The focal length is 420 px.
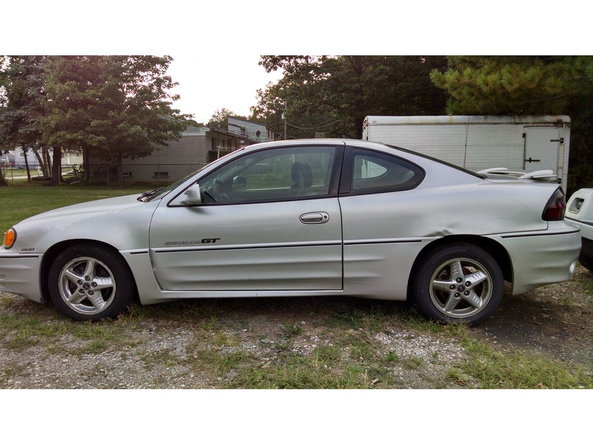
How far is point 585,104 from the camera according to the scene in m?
8.74

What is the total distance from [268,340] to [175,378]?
821mm

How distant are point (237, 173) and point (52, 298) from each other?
2007 mm

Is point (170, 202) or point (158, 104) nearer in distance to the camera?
point (170, 202)

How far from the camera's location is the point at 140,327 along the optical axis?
3699 millimetres

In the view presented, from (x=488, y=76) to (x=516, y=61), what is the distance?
2.14 ft

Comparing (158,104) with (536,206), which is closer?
(536,206)

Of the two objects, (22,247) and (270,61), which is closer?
(22,247)

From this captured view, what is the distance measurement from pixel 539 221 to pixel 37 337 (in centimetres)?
434

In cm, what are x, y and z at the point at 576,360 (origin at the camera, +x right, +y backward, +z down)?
(207, -311, 102)

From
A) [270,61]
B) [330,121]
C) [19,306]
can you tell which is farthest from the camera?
[330,121]

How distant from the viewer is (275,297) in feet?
14.0

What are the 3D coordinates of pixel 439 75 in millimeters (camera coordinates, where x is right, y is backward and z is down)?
(2928, -8570, -3005)

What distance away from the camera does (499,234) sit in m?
3.49

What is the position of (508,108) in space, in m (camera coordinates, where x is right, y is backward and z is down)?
(4.33, -8.59, -2.33)

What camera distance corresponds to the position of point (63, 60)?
18.8m

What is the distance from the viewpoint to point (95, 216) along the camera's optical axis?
372cm

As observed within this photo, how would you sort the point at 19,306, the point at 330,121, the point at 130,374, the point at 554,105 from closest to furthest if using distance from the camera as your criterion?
1. the point at 130,374
2. the point at 19,306
3. the point at 554,105
4. the point at 330,121

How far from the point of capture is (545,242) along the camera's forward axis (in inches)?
137

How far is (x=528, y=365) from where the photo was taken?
2.93 m

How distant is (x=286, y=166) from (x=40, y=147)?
77.9 ft

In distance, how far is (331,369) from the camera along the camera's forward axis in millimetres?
2953

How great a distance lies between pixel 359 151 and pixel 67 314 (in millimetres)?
2983
